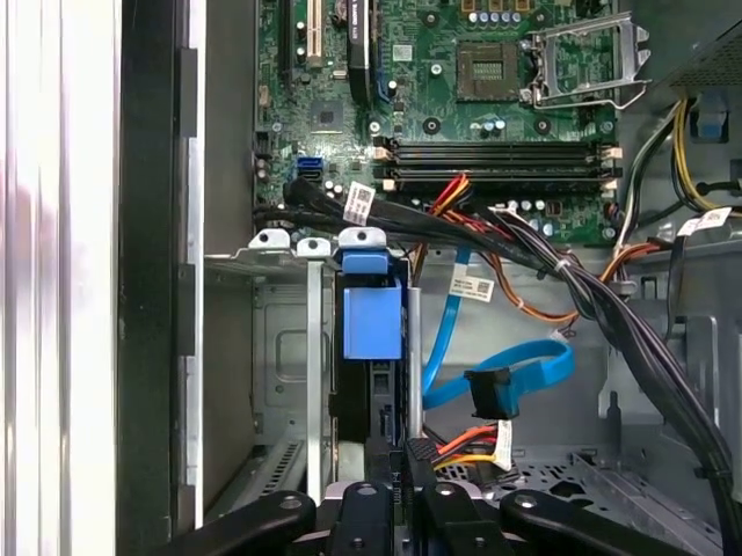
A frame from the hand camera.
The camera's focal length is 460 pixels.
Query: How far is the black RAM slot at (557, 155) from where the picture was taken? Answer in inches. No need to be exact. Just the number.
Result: 12
